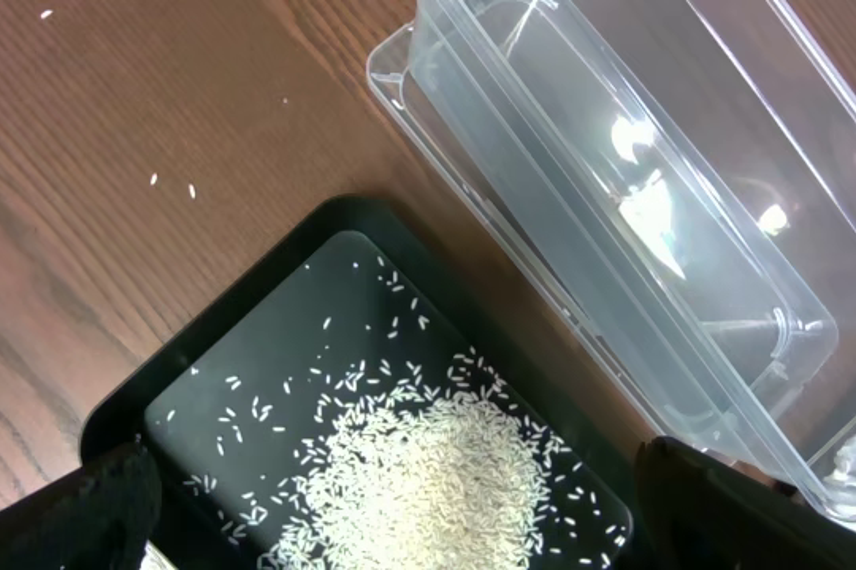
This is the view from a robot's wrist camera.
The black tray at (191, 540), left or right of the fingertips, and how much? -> I'd say 10.4 centimeters to the left.
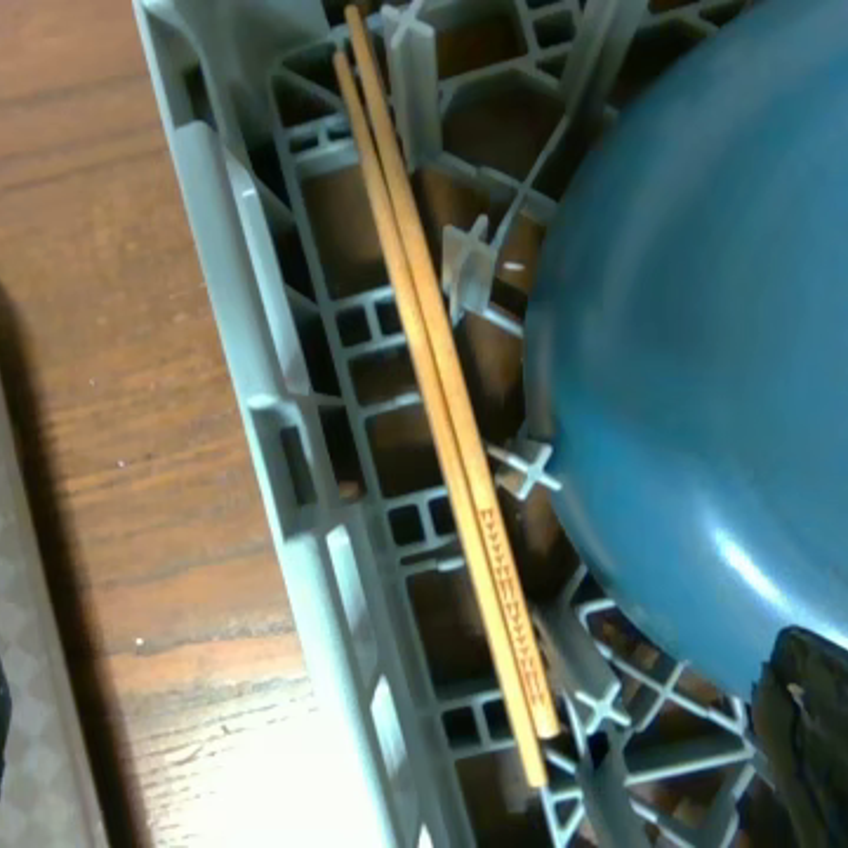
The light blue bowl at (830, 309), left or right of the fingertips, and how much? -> I'd say 9.4 centimeters to the right.
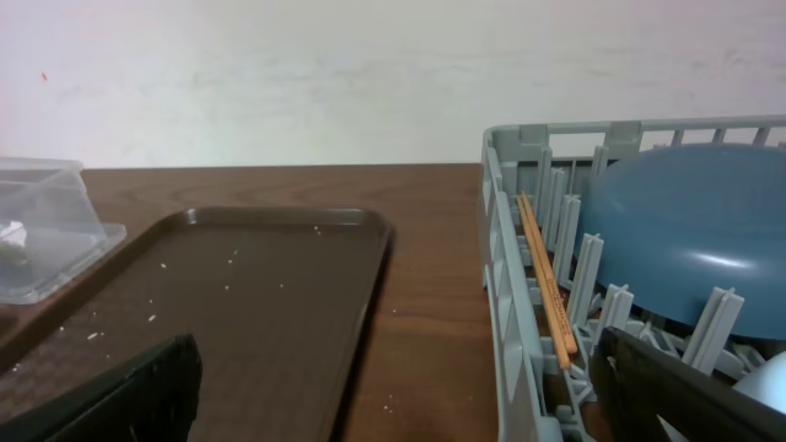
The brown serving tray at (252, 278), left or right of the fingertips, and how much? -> I'd say 14.0 centimeters to the left.
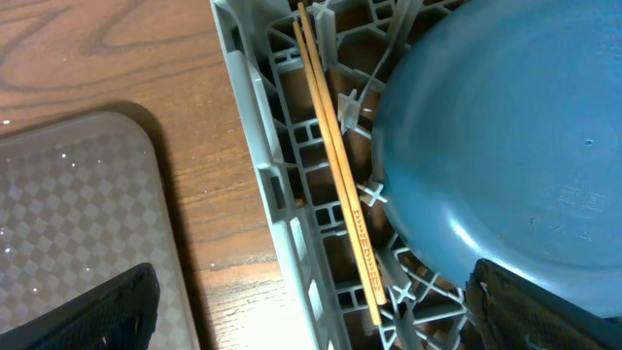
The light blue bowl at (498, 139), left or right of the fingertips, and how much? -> I'd say 9.4 centimeters to the right.
